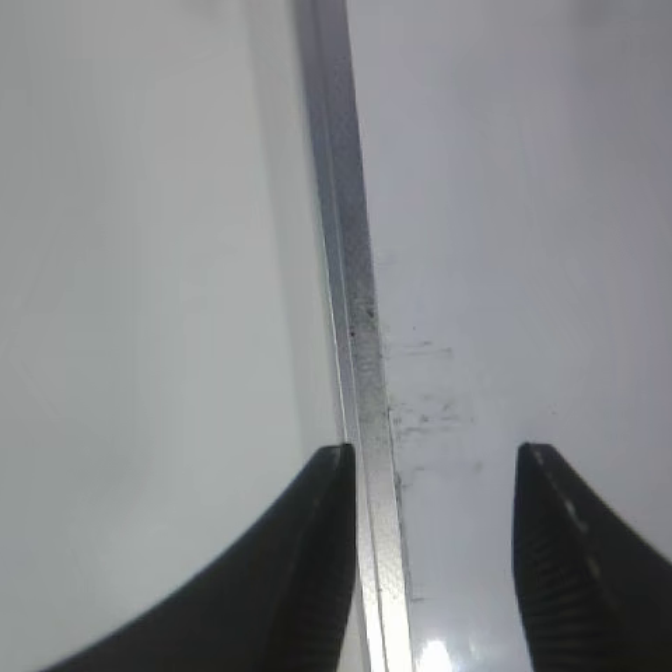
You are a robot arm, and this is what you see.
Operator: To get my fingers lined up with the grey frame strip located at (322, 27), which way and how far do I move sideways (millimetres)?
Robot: 38mm left
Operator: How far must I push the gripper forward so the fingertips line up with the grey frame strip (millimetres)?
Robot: 154mm
